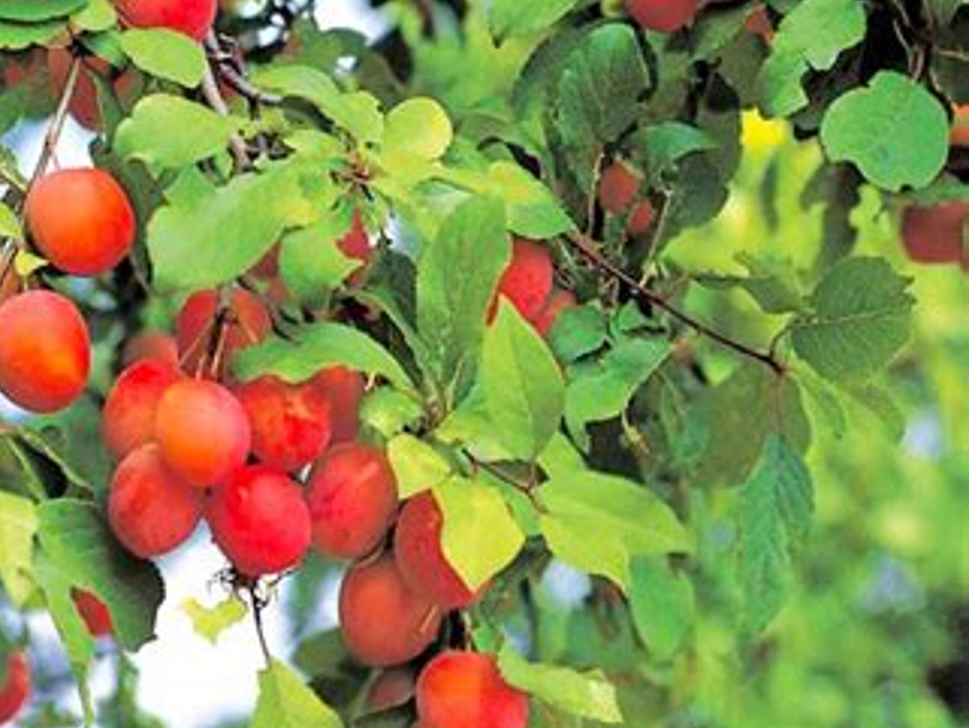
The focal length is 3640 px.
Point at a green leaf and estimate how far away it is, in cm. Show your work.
Pixel: (771, 530)
Edges: (756, 629), (783, 439)
Size in pixels = √((783 − 756)² + (629 − 439)²) = 192 px
Actual size ≈ 5.5 cm
Distance from the camera = focal length × actual size / size in pixels = 3640 × 5.5 / 192 = 104.3 cm
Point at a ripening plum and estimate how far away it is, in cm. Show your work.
Pixel: (37, 351)
Edges: (25, 294), (52, 409)
Size in pixels = √((52 − 25)² + (409 − 294)²) = 118 px
Actual size ≈ 3.0 cm
Distance from the camera = focal length × actual size / size in pixels = 3640 × 3.0 / 118 = 92.5 cm
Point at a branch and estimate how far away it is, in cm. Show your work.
Pixel: (671, 306)
Edges: (569, 240), (789, 373)
Size in pixels = √((789 − 569)² + (373 − 240)²) = 257 px
Actual size ≈ 7.3 cm
Distance from the camera = focal length × actual size / size in pixels = 3640 × 7.3 / 257 = 103.4 cm
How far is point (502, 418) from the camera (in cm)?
89.7
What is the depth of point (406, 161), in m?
0.942
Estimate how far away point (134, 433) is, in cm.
93.5
